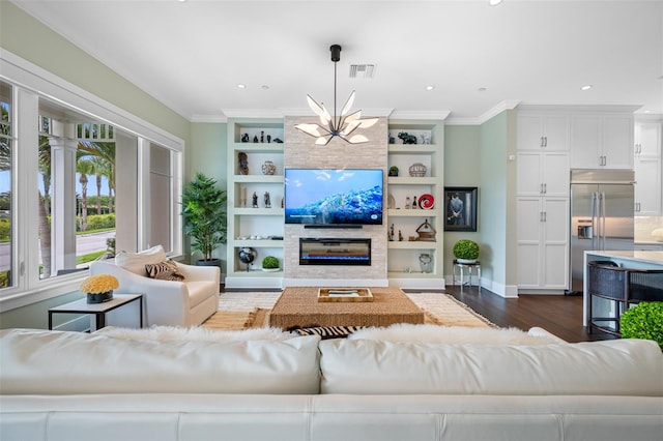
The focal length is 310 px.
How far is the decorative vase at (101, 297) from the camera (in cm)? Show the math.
Endpoints: (86, 298), (113, 295)
True size ≈ 21.7 cm
Apparent size = √((113 - 86)² + (298 - 295)²) = 27 px
Distance = focal length · true size / apparent size = 310 · 21.7 / 27 = 249.1 cm
